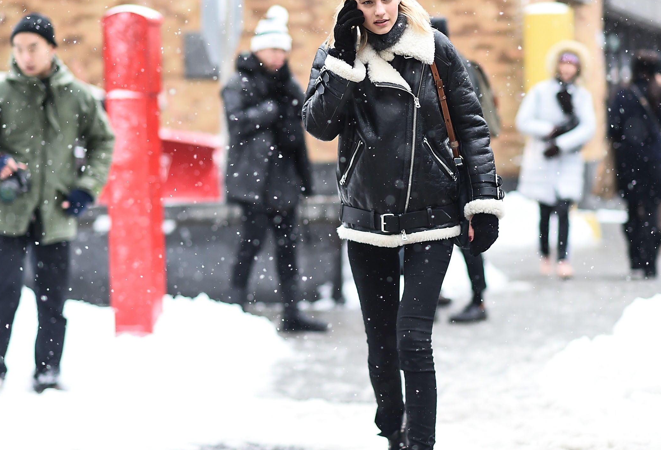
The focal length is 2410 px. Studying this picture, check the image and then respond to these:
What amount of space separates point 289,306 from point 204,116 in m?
13.7

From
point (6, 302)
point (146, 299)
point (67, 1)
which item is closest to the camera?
point (6, 302)

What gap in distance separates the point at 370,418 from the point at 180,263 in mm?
6239

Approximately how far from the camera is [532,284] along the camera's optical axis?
1945 centimetres

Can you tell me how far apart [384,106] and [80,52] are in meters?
21.4

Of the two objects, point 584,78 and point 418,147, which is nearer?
point 418,147

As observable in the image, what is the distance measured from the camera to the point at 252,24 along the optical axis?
94.0 feet

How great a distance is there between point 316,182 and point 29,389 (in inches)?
610

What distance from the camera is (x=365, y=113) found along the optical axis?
8301mm

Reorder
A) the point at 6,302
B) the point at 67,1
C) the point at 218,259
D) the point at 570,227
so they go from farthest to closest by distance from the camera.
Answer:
the point at 67,1 > the point at 570,227 > the point at 218,259 > the point at 6,302

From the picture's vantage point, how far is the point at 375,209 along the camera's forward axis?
27.3ft

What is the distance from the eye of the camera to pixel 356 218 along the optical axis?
27.7 ft

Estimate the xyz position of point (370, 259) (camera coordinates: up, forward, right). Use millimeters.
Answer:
(-121, 8555, 141)

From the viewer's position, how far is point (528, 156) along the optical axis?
19695mm

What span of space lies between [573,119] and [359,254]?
36.6 ft

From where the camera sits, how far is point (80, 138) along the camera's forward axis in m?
12.5

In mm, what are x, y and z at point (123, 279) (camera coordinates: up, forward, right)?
(-320, 14294, -1228)

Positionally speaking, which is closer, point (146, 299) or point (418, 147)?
point (418, 147)

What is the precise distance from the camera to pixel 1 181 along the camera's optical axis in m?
11.8

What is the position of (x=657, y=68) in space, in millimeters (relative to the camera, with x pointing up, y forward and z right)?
(1346, 20689, 2814)

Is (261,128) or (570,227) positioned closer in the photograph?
(261,128)

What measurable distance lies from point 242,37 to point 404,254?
20602mm

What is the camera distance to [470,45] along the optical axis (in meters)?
28.0
